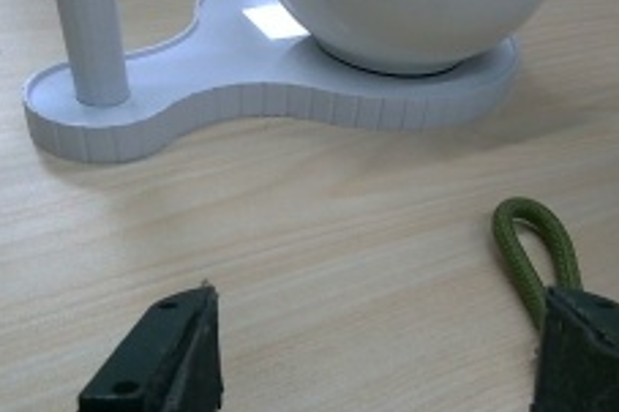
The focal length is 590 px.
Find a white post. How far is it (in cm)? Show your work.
Position in the image: (104, 66)
Opposite edges: (63, 35), (119, 26)
Size in pixels = sqrt((119 - 63)**2 + (35 - 26)**2) = 57 px
True size ~ 2.0 cm
Depth = focal length * true size / size in pixels = 590 * 2.0 / 57 = 20.7 cm
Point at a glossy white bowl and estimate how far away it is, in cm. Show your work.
Position in the image: (402, 17)
Opposite edges: (293, 16), (530, 16)
Size in pixels = 530 - 293 = 237 px
True size ~ 9.8 cm
Depth = focal length * true size / size in pixels = 590 * 9.8 / 237 = 24.4 cm
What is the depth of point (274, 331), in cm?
17.1
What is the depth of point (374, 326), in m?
0.178
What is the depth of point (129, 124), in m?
0.214
